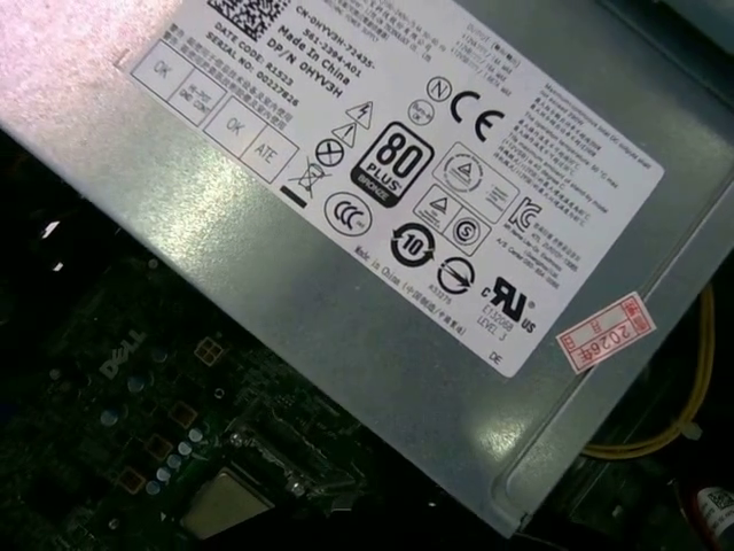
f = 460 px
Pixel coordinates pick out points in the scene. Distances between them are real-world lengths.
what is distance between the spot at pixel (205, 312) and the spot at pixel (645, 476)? 22.4 cm
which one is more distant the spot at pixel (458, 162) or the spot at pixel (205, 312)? the spot at pixel (205, 312)
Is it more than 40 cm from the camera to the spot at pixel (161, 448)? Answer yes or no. no
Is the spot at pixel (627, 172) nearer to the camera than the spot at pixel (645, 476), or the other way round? the spot at pixel (627, 172)
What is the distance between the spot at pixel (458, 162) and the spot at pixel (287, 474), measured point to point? 17.8 cm
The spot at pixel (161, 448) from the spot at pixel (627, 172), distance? 20.8 cm
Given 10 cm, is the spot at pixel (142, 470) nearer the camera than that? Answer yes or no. no
